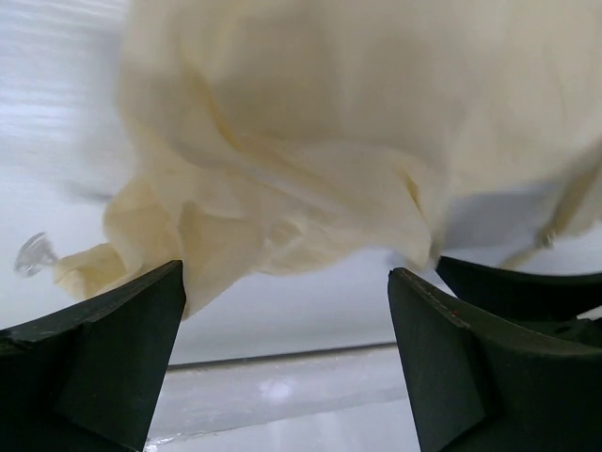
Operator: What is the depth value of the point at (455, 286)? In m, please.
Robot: about 0.280 metres
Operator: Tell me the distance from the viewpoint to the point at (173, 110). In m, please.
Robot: about 0.168 metres
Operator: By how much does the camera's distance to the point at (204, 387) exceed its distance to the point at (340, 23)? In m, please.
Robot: about 0.178 metres
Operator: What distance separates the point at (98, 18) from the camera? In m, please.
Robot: about 0.143 metres
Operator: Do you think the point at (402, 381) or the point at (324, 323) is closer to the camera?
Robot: the point at (324, 323)
